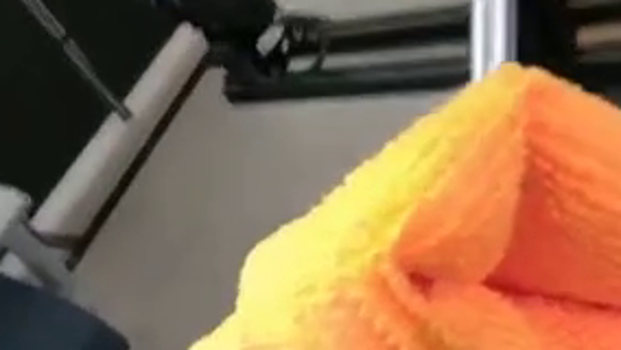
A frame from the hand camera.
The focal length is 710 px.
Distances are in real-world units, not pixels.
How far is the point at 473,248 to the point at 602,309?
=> about 2.8 centimetres
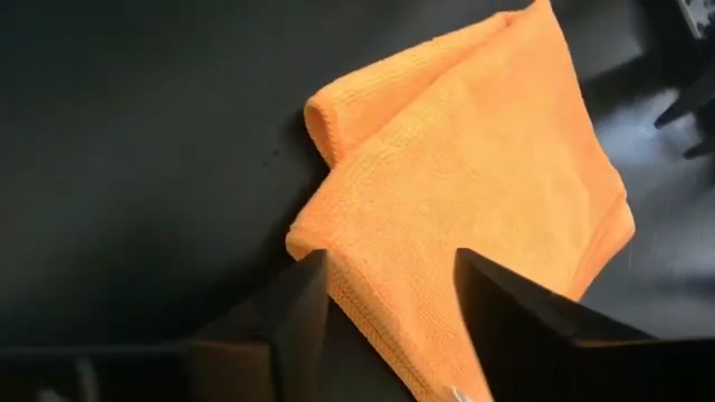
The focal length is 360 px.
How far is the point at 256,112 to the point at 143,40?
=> about 4.3 centimetres
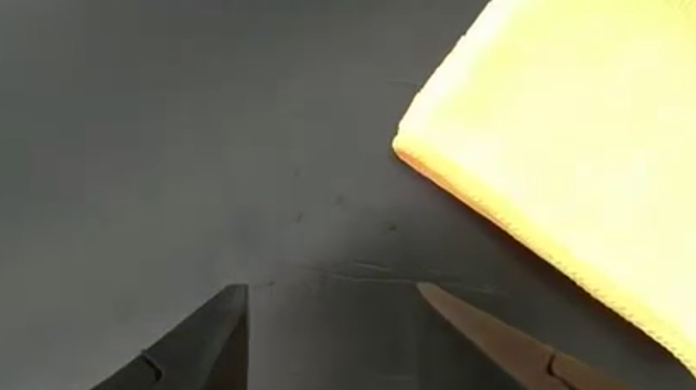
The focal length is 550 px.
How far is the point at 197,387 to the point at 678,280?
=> about 16.1 centimetres
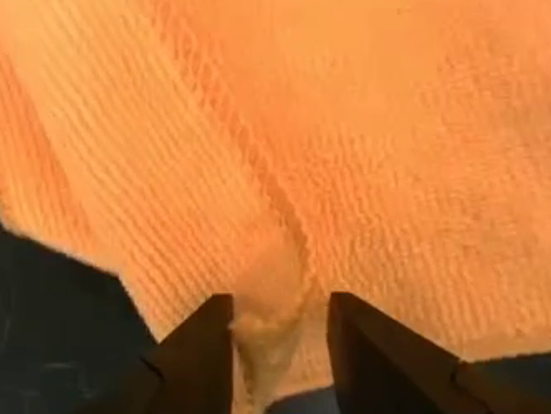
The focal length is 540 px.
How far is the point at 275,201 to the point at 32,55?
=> about 6.0 centimetres
